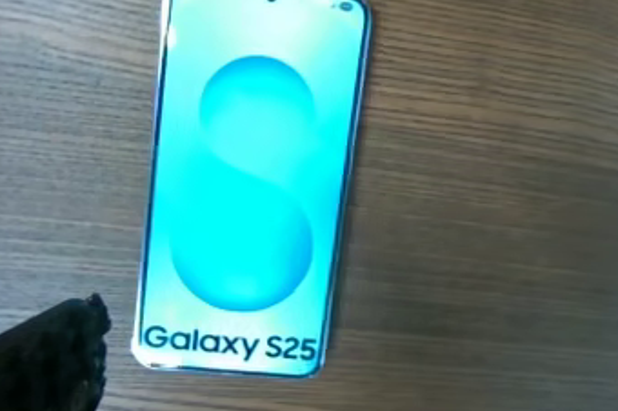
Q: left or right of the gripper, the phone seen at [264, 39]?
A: left
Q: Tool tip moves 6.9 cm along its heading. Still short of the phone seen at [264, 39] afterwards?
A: yes
